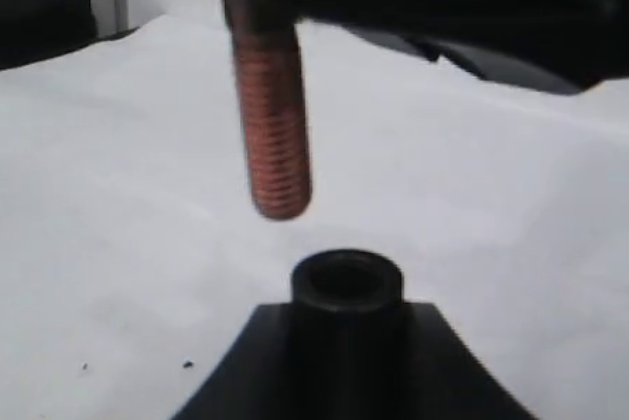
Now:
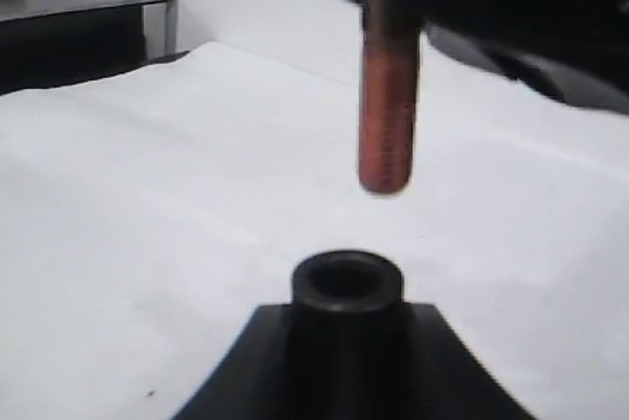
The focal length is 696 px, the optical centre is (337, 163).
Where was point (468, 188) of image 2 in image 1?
[420, 146]
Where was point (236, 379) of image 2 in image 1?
on the gripper
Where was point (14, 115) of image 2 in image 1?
out of view
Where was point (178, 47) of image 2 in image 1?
[130, 22]
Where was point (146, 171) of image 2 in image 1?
[89, 150]
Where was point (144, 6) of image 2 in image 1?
out of view
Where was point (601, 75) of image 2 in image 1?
moved
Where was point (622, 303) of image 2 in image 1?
[569, 248]
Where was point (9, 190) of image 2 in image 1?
out of view
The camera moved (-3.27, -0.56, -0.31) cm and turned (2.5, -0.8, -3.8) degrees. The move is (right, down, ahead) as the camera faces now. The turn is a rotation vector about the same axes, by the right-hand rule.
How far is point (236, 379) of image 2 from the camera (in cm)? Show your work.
Match in image 1: it moves with the camera, so can't triangulate
Estimated depth ≈ 9.0 cm
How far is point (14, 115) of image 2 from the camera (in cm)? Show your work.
Match in image 1: out of view, so can't triangulate
Estimated depth ≈ 58.4 cm
